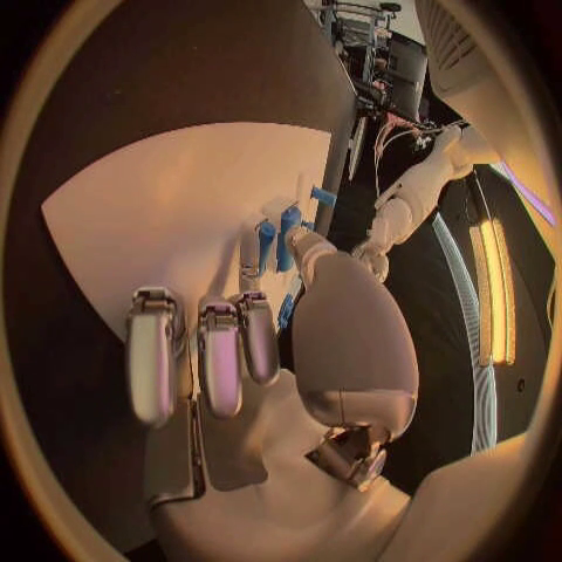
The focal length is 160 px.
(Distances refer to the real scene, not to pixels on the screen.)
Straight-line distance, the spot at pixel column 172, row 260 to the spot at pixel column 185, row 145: 5.1 cm.
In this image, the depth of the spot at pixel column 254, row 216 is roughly 13.7 cm.
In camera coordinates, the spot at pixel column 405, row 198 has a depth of 30.1 cm.
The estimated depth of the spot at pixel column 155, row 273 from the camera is 7.1 cm.
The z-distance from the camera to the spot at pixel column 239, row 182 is 10.5 cm.
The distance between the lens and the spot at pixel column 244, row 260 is 14.7 cm.
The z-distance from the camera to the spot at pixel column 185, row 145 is 6.0 cm.
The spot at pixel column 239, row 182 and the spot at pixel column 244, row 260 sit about 6.0 cm from each other.
